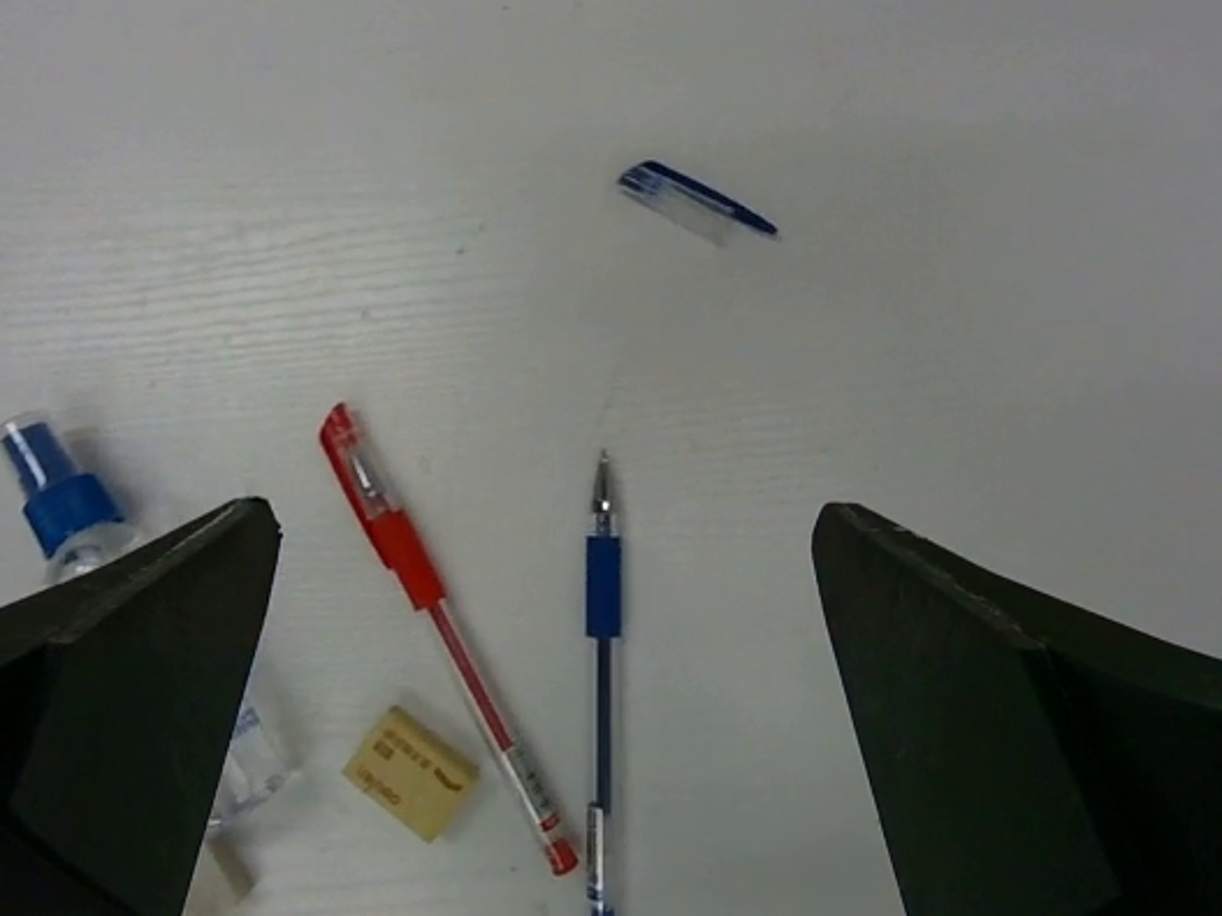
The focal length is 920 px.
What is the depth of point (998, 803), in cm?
8.7
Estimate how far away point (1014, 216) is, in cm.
28.2
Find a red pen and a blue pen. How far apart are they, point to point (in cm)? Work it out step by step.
Red pen: pixel (348, 451), depth ≈ 27.3 cm
Blue pen: pixel (601, 573), depth ≈ 26.4 cm
Difference in the image plane ≈ 8.2 cm
Depth difference = 27.3 - 26.4 = 0.9 cm
Total distance = √(difference in the image plane² + depth difference²) = √(8.2² + 0.9²) = 8.2 cm
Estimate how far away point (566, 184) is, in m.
0.288
